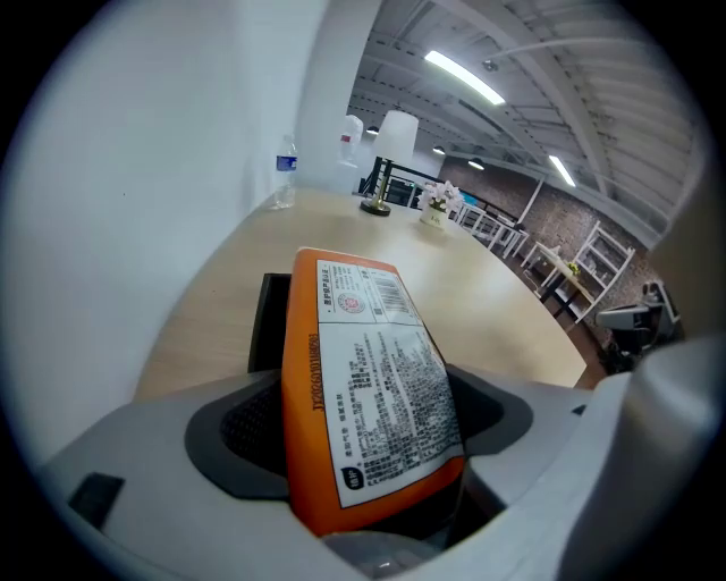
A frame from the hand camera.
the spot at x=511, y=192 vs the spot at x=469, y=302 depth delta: 384.0cm
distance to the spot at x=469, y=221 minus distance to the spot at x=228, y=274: 374.8cm
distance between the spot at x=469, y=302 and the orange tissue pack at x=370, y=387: 36.3cm
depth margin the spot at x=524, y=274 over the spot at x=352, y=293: 336.5cm
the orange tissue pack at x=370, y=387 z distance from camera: 6.3cm
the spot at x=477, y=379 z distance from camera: 6.1cm
